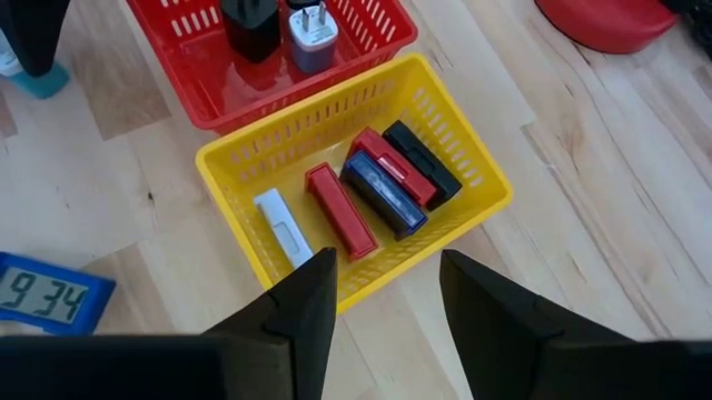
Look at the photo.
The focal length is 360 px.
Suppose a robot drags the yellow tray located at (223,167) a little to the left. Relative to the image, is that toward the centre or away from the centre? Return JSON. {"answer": "away from the centre"}
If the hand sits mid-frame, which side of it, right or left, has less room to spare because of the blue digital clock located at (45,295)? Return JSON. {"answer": "left"}
